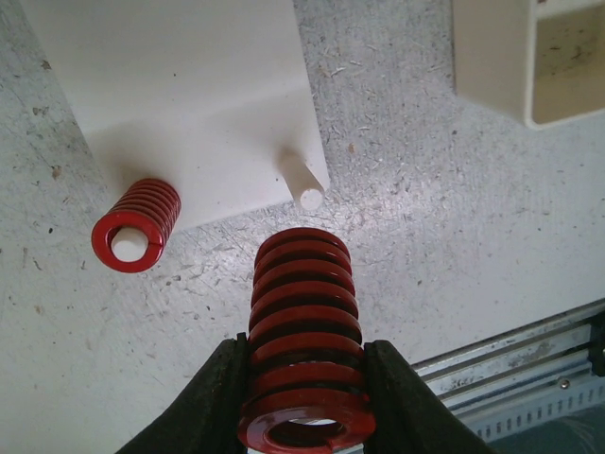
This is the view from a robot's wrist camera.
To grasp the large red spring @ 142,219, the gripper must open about 0.029 meters.
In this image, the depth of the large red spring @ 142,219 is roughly 0.157 meters.
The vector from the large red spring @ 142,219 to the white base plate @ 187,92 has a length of 0.075 meters.
